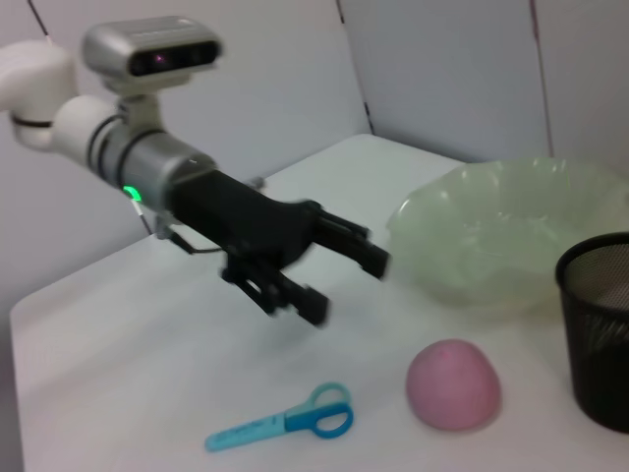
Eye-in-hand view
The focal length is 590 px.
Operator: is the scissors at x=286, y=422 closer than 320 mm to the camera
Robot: No.
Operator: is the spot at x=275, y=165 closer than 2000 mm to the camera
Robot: Yes.
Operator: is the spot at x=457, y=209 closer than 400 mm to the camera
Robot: No.
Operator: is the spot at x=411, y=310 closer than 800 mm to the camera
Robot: Yes.
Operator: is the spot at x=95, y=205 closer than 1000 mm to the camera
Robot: Yes.
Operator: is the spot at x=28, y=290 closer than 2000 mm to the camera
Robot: Yes.
